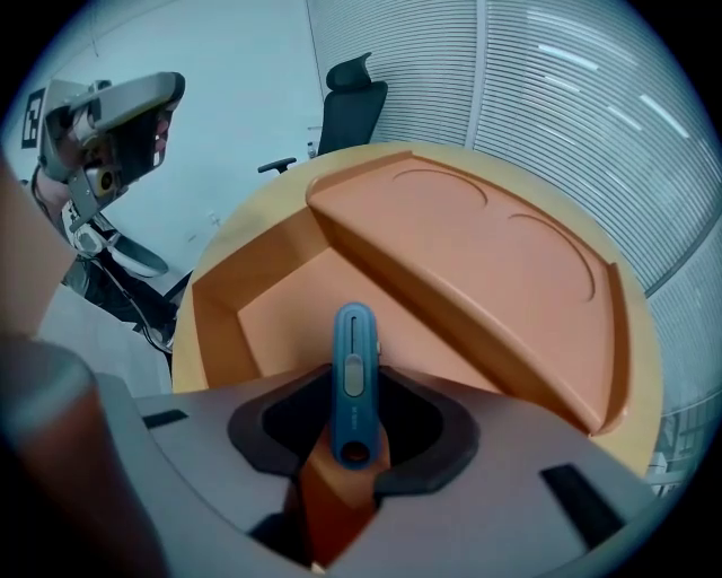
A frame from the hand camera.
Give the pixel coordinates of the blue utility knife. column 351, row 373
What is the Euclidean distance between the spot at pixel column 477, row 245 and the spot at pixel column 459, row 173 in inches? 4.4in
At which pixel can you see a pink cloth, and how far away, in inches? not in the image
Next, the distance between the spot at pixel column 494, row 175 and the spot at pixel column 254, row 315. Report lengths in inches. 23.8in
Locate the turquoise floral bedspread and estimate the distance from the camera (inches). not found
